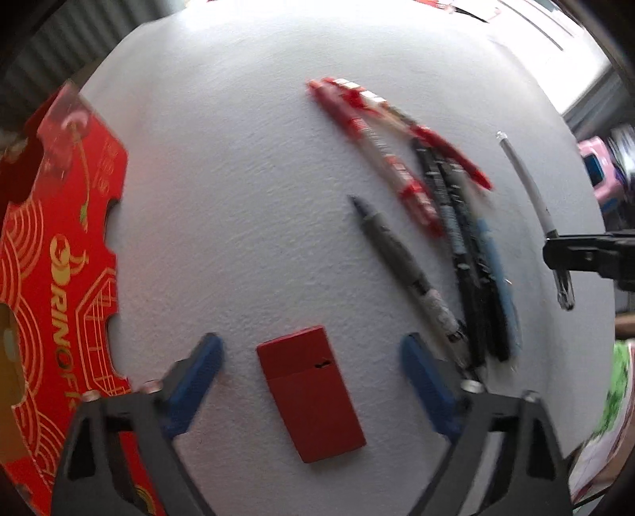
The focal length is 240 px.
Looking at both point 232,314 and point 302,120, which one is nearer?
point 232,314

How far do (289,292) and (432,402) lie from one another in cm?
8.9

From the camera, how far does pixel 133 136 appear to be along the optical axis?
15.6 centimetres

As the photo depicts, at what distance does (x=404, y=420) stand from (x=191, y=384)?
0.12 metres

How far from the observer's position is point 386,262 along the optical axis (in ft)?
0.43

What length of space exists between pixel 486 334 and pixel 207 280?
17.1cm

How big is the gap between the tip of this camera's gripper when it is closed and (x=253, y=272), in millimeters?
46

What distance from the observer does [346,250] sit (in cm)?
13.4

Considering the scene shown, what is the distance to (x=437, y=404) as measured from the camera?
2.76 inches

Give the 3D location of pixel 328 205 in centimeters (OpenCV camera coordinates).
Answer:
(0.9, -3.7, 13.9)

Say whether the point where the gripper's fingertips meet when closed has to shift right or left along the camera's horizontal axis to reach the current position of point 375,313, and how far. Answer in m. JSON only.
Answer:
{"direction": "right", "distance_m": 0.034}

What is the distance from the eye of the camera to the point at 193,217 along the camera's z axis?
139 mm

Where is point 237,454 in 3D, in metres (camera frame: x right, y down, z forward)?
(-0.045, 0.112, 0.110)

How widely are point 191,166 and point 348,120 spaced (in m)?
0.12

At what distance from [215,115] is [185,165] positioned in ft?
0.17

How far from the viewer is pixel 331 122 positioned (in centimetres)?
15.2

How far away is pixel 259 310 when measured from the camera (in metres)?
0.13

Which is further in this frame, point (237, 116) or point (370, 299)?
point (237, 116)

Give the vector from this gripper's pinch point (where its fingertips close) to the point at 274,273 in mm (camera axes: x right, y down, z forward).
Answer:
(-21, -32, 1)

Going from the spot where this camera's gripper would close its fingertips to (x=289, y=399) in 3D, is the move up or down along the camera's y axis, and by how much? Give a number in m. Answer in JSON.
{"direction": "down", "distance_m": 0.029}

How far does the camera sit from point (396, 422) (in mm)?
115

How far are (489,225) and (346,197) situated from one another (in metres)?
0.11

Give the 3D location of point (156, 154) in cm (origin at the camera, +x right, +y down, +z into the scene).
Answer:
(-12.6, -9.2, 15.1)

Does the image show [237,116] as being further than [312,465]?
Yes

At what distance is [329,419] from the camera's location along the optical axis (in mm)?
105
